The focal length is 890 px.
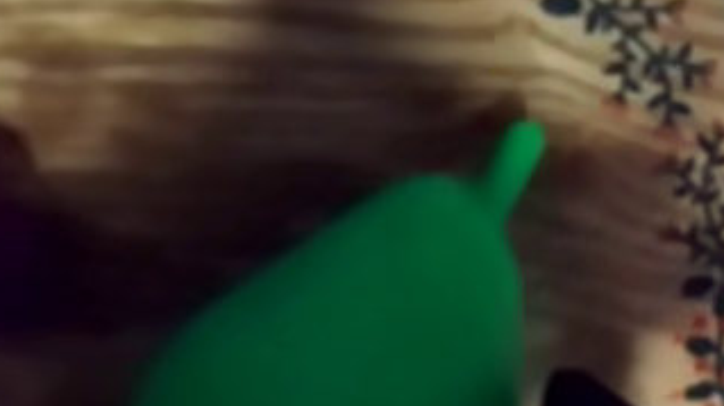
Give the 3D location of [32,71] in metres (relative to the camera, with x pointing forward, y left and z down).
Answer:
(0.144, 0.056, -0.023)

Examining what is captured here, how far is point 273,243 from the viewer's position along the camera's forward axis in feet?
0.53

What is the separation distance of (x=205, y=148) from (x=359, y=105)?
0.03m

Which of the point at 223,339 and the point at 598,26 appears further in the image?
the point at 598,26

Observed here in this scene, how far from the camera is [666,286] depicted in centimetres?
16.8

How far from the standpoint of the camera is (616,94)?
15.6cm

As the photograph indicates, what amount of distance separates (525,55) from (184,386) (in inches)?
3.17

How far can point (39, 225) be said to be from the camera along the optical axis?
14.4 centimetres

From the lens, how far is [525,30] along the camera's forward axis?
0.495ft

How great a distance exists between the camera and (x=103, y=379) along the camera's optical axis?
0.536ft

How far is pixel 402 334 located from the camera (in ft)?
0.41

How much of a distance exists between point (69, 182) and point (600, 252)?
0.327 feet

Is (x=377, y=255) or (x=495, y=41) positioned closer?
(x=377, y=255)

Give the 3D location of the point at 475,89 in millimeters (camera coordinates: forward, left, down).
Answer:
(154, -20, -20)

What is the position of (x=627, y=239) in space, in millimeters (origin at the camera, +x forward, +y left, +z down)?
(165, -51, 7)

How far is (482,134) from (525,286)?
32mm

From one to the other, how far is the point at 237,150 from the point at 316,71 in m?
0.02

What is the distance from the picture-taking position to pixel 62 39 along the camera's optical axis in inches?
5.61

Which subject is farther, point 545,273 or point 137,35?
point 545,273

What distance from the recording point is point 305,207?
0.16 m

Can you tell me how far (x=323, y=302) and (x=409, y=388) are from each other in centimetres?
1.8
